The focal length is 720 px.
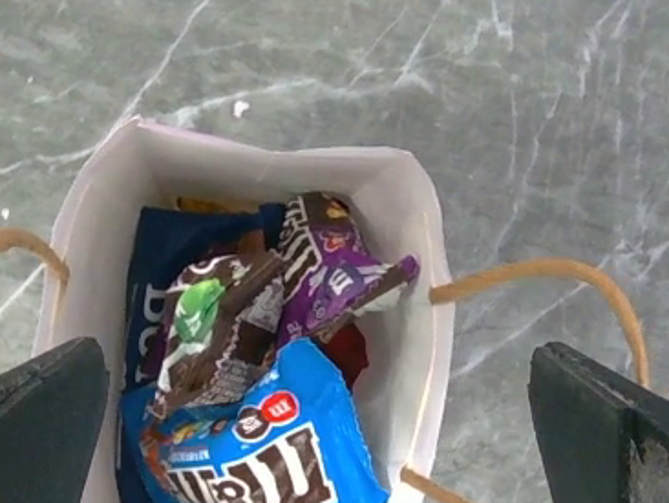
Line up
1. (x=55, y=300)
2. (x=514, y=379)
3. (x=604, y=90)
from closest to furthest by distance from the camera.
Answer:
(x=55, y=300) → (x=514, y=379) → (x=604, y=90)

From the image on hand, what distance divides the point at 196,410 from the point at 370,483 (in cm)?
6.3

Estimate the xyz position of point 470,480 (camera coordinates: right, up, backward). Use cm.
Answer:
(8.1, -13.6, -42.4)

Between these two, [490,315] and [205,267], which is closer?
[205,267]

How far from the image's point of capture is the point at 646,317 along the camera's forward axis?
1.491 ft

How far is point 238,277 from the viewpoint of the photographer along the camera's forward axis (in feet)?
0.721

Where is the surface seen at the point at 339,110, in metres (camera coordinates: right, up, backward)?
(0.003, 0.083, -0.429)

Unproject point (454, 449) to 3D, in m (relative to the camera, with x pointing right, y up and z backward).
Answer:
(0.071, -0.117, -0.424)

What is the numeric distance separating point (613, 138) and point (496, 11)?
4.34 inches

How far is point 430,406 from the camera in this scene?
0.220 m

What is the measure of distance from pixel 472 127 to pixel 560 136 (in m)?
0.059

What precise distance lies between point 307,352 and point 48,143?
0.241 meters

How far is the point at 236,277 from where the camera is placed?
22.0cm

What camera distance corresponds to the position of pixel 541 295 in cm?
44.3

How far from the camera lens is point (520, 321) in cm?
43.9

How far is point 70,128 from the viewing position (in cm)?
39.9

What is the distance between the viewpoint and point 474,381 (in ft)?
1.409

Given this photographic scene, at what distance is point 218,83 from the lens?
417 mm

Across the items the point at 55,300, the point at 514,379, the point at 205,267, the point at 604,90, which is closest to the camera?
the point at 55,300

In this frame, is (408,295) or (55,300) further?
(408,295)

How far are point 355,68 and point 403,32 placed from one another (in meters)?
0.039

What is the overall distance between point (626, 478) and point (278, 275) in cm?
13.3
